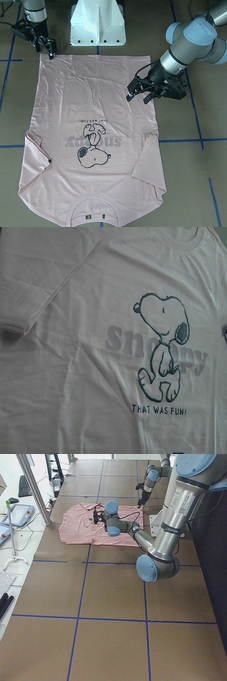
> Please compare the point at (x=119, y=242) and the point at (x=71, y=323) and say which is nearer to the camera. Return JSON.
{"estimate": "point at (x=71, y=323)"}
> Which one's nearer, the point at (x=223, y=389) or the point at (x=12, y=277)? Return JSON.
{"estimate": "point at (x=12, y=277)"}
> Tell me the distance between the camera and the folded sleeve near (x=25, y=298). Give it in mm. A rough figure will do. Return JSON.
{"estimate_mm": 239}
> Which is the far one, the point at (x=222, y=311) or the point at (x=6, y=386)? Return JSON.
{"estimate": "point at (x=222, y=311)"}
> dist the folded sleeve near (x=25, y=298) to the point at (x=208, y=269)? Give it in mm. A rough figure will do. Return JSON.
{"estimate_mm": 356}
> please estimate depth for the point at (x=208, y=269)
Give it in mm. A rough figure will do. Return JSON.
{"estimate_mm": 438}
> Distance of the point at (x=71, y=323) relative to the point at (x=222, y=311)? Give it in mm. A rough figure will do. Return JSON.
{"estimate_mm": 323}
